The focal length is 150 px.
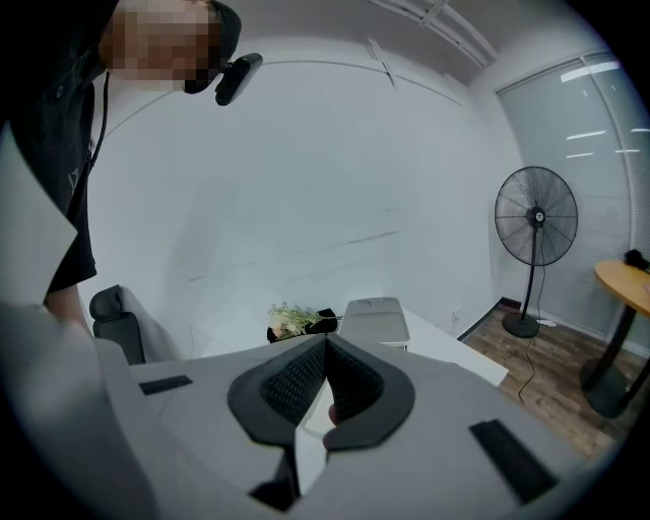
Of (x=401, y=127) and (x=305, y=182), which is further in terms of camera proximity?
(x=401, y=127)

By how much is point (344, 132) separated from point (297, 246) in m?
0.583

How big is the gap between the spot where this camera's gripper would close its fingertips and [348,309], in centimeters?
47.6

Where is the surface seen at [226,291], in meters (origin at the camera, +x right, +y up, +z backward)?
(-0.422, -0.139, -0.579)

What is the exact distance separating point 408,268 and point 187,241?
1.067 metres

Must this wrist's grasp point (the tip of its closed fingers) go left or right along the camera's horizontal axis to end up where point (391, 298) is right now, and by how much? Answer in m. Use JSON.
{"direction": "right", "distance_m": 0.260}

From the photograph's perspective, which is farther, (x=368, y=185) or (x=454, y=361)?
(x=368, y=185)

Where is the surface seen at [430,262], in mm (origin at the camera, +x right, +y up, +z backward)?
(609, -19, -798)

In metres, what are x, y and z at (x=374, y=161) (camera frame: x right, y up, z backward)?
(0.231, 0.469, -0.648)

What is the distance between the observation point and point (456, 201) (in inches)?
31.56

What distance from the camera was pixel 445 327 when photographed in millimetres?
929

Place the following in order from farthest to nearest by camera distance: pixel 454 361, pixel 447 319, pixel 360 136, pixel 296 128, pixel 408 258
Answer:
pixel 447 319
pixel 408 258
pixel 360 136
pixel 296 128
pixel 454 361

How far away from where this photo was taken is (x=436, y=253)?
2.630ft

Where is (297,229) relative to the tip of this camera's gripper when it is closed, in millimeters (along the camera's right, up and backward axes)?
(-112, 177, -508)

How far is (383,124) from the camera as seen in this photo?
0.631 m

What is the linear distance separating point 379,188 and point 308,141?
38.8 cm

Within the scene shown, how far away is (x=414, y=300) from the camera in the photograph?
80.5cm

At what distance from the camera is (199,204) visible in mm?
508

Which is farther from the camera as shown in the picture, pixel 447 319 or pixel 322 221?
pixel 447 319

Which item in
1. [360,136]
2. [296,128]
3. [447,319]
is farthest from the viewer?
[447,319]

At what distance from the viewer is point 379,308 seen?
513 mm

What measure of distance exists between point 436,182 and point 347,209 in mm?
620

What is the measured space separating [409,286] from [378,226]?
38.6 centimetres

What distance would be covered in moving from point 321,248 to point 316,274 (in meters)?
0.116

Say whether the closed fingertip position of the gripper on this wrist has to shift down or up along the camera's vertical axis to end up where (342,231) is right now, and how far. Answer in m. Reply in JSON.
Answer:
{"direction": "up", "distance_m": 0.176}

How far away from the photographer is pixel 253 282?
0.601 metres

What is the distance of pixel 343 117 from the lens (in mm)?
586
